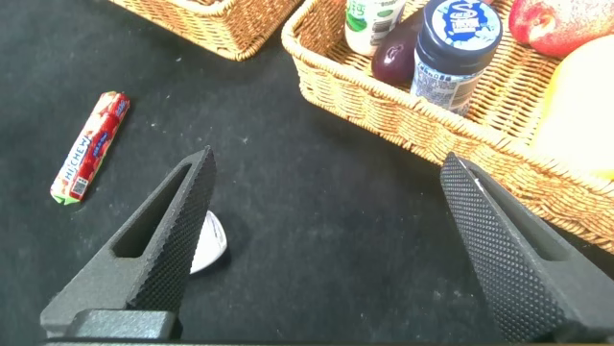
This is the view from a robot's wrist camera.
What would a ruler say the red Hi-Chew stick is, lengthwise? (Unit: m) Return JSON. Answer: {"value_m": 0.133}
